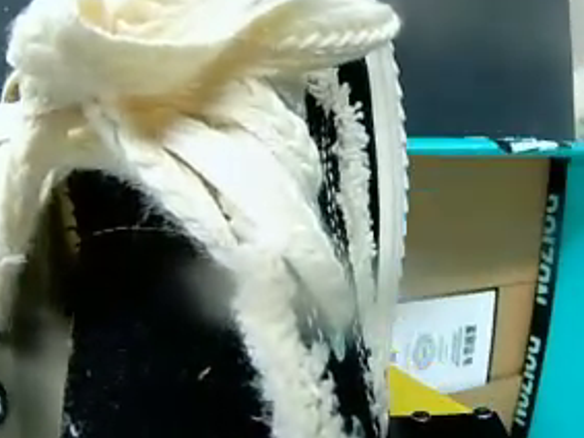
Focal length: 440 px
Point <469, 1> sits 35.4 cm from the camera.
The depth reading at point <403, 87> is 36.2 cm.
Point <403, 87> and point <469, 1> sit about 11.6 cm from each other.
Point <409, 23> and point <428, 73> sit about 4.9 cm from each other.
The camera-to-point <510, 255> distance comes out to 39.6 cm.
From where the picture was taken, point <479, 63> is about 36.4 cm away.
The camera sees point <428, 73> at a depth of 36.2 cm.
